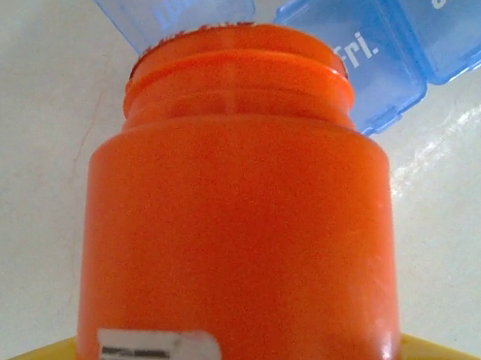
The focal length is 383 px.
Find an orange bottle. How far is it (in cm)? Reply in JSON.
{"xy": [240, 259], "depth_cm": 5.1}
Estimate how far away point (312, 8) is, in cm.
9.3
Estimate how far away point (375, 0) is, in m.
0.092
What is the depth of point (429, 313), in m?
0.142
